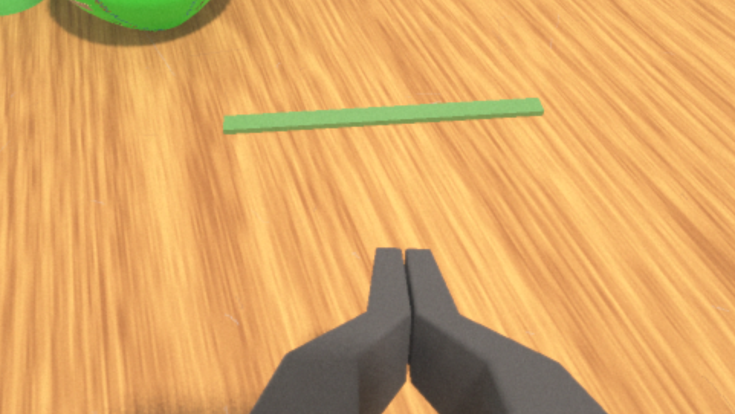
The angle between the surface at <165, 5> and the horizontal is 63°.
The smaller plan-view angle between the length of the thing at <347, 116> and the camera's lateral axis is 5°.
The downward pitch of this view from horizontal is 53°.
